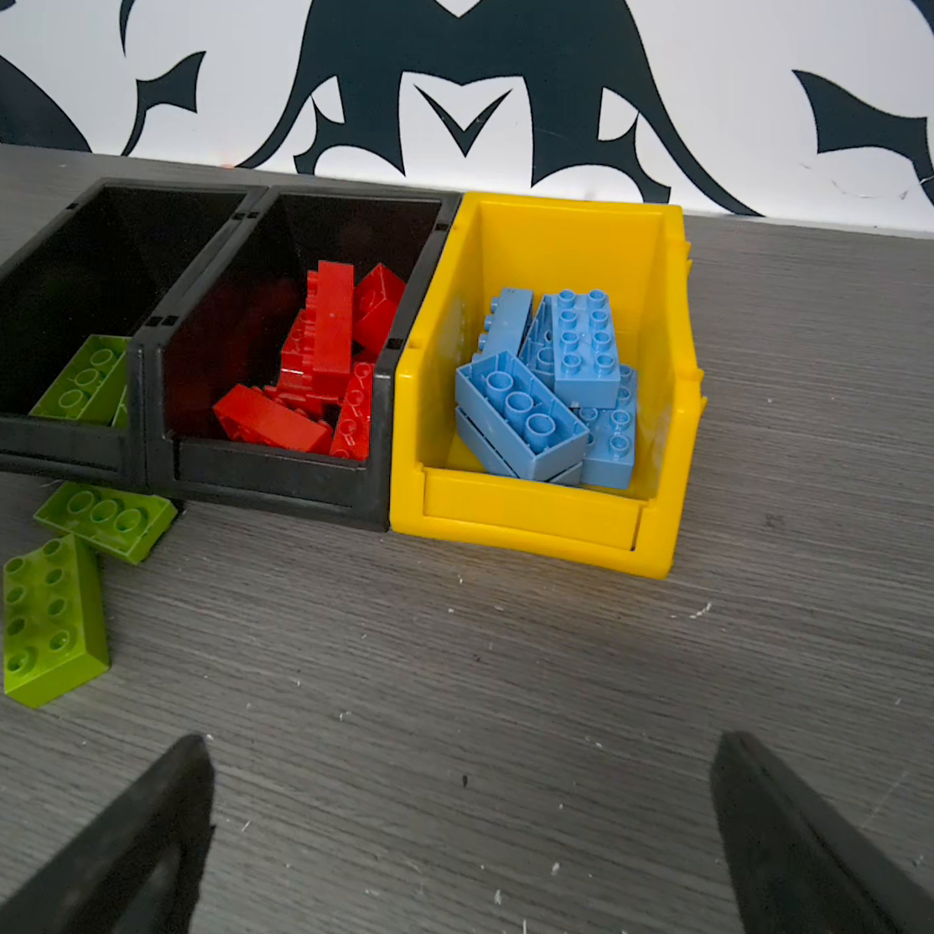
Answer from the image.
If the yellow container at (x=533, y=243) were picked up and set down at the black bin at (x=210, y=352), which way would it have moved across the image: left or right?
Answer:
Left
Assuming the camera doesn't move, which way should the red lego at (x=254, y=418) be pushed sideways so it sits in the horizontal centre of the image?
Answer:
Right
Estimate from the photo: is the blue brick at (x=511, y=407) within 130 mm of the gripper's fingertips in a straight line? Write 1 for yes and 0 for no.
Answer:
0
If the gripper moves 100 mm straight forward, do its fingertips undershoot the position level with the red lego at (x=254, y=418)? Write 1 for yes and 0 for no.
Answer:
1
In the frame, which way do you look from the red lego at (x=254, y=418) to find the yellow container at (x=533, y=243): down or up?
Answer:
Up
